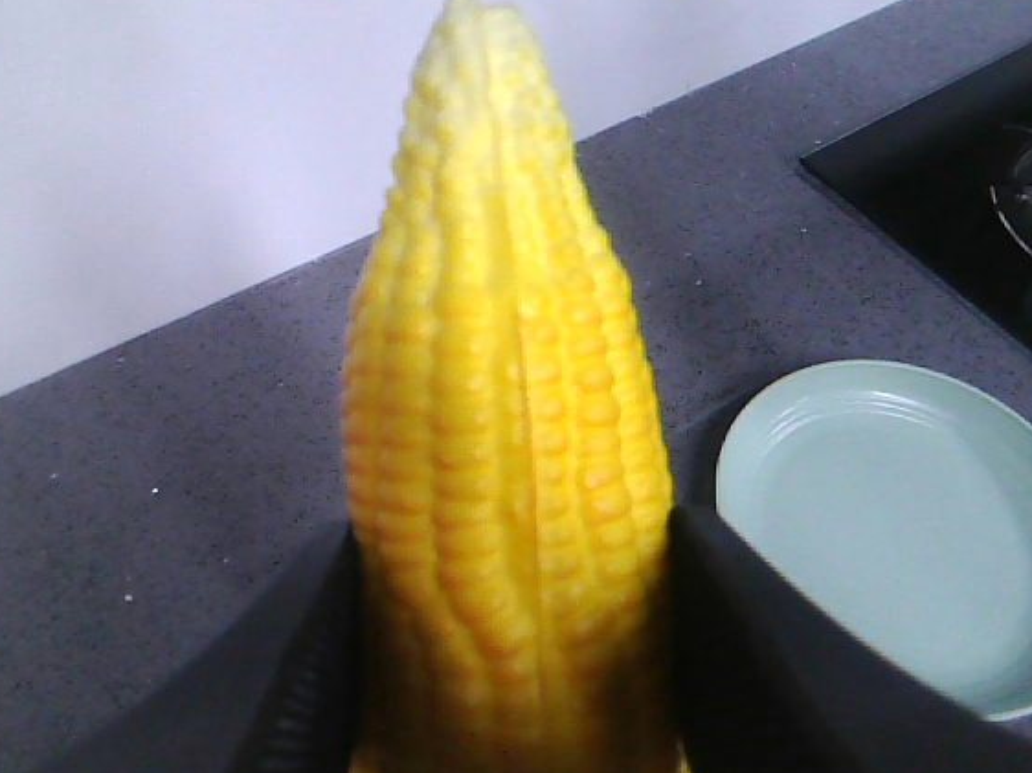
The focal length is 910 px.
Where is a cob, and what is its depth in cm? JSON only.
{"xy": [509, 478], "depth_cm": 9.6}
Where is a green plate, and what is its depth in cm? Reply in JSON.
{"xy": [919, 509], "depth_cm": 47.8}
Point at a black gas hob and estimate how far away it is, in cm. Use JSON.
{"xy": [992, 175], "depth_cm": 64.3}
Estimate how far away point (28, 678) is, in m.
0.419
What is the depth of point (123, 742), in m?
0.071
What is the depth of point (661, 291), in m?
0.573
